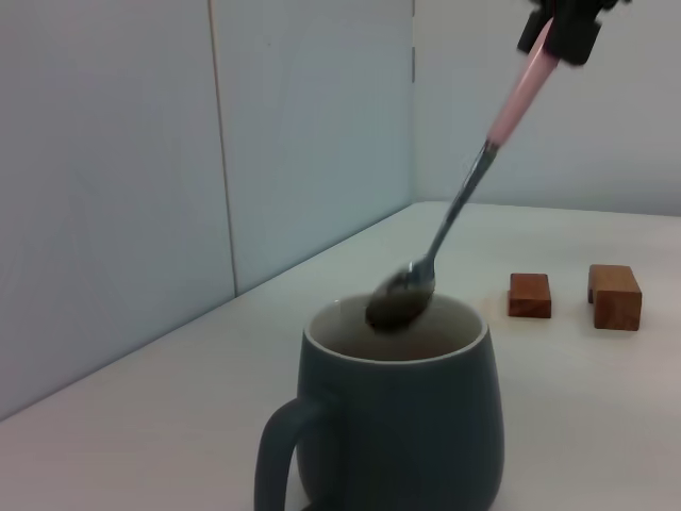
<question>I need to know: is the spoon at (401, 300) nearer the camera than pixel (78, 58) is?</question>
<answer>yes</answer>
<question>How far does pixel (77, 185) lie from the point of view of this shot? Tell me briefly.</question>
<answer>I'd say 41.1 centimeters.</answer>
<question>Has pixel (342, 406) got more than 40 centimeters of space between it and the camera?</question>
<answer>no</answer>
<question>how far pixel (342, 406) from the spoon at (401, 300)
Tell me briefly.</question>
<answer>About 7.1 centimeters, straight-line.</answer>
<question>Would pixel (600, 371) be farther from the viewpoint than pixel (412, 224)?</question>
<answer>no</answer>
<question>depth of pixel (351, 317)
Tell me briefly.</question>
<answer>30.3 centimeters from the camera.</answer>
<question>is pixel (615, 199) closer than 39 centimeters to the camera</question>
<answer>no</answer>
